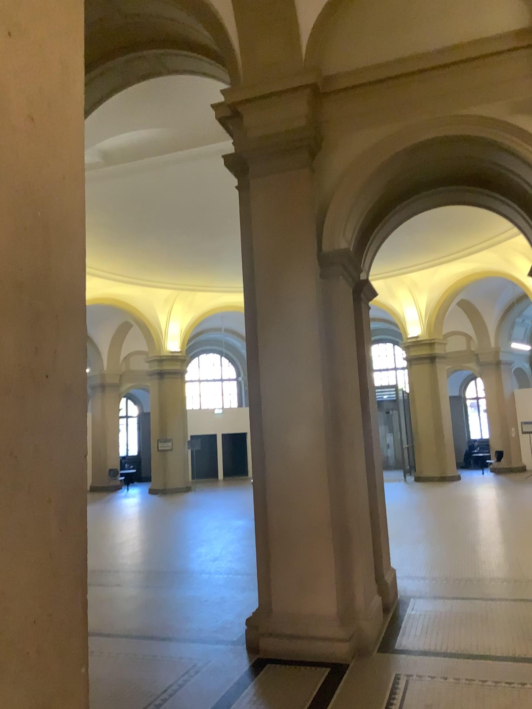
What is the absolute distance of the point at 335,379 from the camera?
484 cm

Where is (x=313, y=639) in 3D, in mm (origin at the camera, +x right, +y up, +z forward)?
(362, -2195, 4418)

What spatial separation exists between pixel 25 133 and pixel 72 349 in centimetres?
51

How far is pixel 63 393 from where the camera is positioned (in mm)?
1403

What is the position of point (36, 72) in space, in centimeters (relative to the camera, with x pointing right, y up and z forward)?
(-55, 66, 142)

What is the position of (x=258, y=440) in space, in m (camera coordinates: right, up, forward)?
(-0.06, -0.77, 4.87)

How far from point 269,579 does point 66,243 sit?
3.86 metres

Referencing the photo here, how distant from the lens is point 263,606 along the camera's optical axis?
15.3 feet

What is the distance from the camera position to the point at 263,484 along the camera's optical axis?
4.82m

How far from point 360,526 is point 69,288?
3915 millimetres

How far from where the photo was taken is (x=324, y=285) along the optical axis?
4945mm

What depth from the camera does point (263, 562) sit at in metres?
4.71

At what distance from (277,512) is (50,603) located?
359 centimetres

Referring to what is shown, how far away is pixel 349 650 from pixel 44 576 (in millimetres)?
3701

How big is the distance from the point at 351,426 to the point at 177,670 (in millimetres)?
2242

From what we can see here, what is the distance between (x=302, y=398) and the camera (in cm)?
481

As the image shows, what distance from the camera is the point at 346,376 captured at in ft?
16.0

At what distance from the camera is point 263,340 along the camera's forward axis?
4965 millimetres
